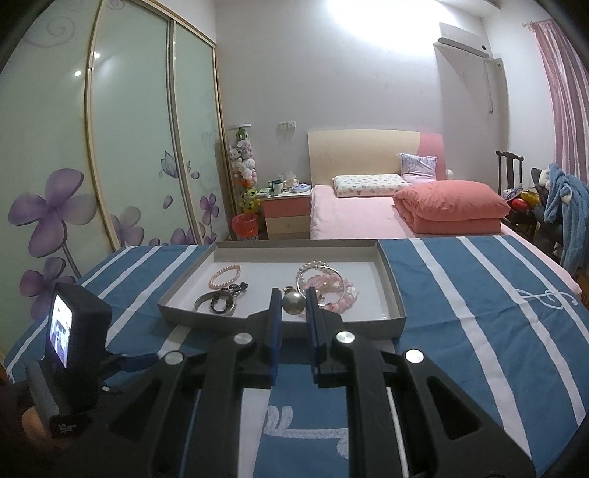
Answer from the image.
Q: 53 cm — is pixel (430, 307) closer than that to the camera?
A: yes
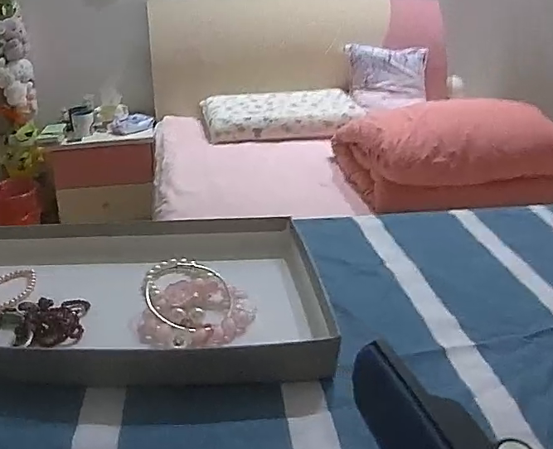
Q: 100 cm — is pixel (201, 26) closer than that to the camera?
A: no
